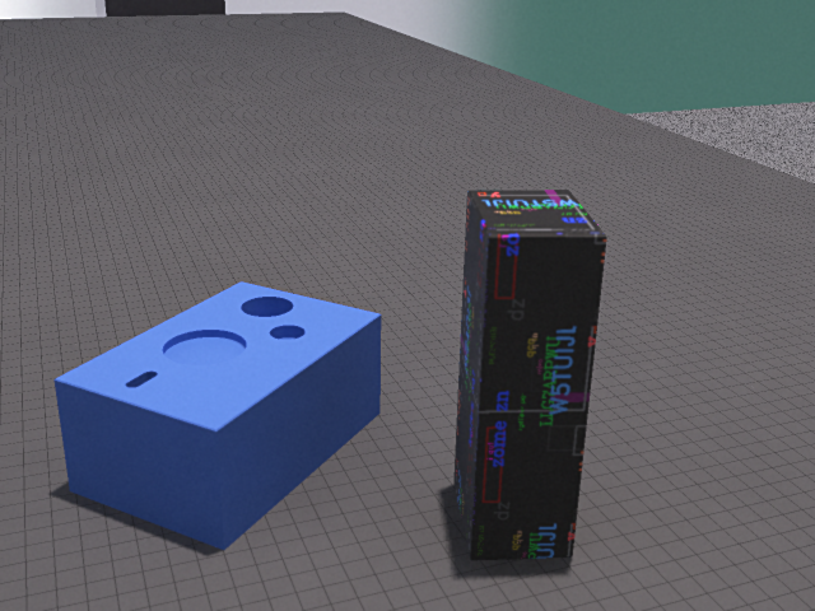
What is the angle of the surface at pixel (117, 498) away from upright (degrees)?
0

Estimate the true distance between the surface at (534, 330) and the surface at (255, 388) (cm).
11.5

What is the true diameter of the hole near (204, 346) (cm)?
3.5

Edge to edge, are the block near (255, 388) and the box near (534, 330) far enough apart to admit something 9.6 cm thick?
no

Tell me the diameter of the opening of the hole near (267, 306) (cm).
2.4

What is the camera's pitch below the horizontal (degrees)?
23

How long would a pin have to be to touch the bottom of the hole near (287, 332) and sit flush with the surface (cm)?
0.6

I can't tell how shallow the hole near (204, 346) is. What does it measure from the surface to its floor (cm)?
0.4

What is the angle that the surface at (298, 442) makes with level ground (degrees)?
90

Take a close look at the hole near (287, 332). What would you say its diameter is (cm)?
1.6

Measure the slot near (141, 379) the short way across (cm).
0.6

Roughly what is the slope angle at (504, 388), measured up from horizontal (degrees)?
90

